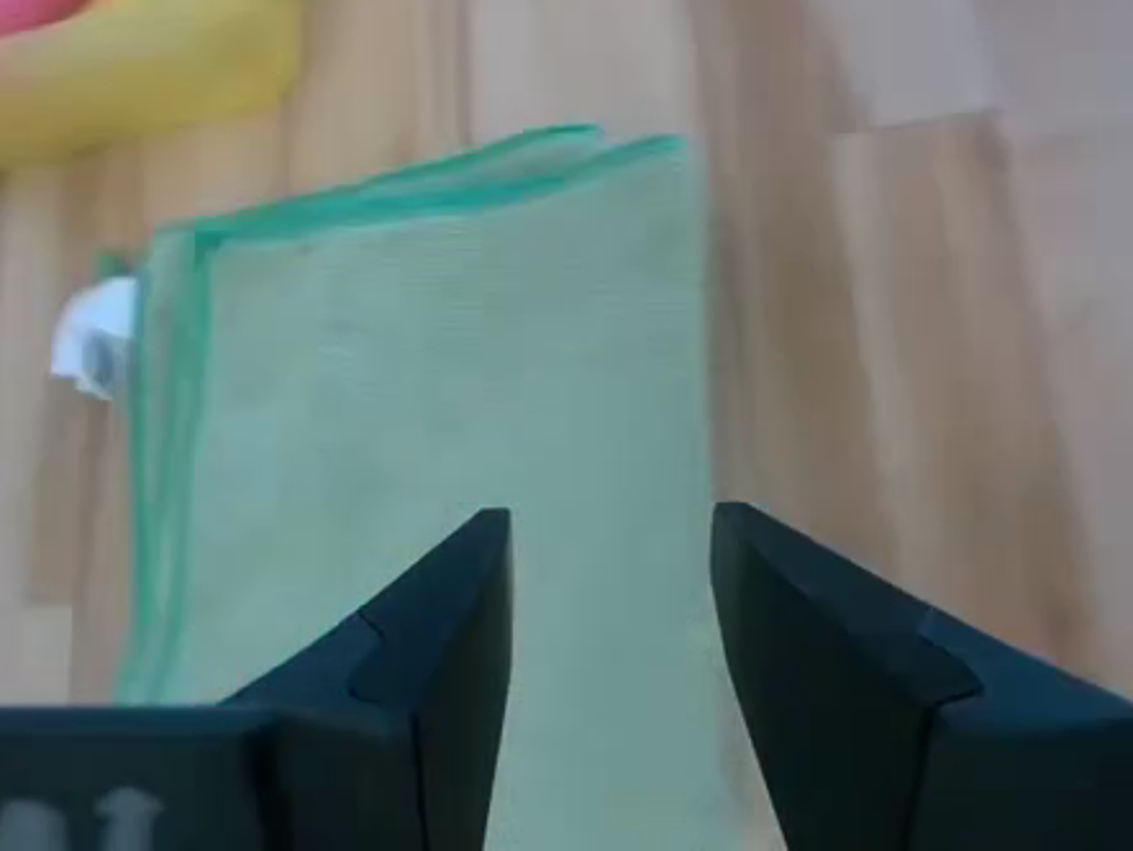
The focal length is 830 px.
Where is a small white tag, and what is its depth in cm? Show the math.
Pixel: (98, 313)
Edge pixels: (84, 390), (101, 284)
Apparent span = √((101 - 84)² + (390 - 284)²) = 107 px
Actual span ≈ 3.9 cm
Depth = focal length · actual span / apparent span = 830 · 3.9 / 107 = 30.3 cm
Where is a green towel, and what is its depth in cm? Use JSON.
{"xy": [424, 329], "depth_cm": 26.6}
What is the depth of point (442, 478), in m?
0.254
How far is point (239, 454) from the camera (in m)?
0.275
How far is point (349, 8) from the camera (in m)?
0.303
